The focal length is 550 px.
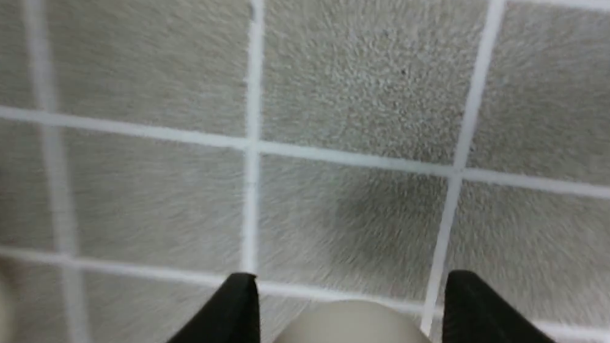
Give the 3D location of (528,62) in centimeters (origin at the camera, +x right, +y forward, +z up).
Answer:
(4.6, 11.2, 2.2)

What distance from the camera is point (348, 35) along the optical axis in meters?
0.114

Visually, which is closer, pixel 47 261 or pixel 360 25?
pixel 360 25

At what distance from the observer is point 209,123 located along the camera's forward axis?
0.128 meters

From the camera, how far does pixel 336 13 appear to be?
11.2 centimetres

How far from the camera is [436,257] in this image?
0.448 feet

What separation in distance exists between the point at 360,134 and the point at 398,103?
1.1cm

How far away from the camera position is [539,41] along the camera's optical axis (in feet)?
0.361

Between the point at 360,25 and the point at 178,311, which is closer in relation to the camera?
the point at 360,25

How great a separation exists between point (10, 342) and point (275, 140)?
0.338 ft

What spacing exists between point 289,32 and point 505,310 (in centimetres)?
6.8

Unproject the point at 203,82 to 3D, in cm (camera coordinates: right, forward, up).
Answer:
(-2.2, 12.3, 2.0)

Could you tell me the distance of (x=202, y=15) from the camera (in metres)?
0.116

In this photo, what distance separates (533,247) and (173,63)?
9.4cm

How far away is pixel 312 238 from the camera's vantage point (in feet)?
0.454

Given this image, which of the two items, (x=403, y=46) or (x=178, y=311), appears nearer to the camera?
(x=403, y=46)

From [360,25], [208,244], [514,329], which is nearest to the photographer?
[514,329]

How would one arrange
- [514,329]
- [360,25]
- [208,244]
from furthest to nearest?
[208,244] > [360,25] > [514,329]

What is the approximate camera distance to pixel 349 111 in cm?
12.2

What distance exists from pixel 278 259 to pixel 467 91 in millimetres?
63

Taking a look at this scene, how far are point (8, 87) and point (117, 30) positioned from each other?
31mm

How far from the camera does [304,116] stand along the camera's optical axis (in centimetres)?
12.4

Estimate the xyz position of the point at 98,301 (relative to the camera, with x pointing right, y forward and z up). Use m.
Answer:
(-0.056, 0.155, -0.036)
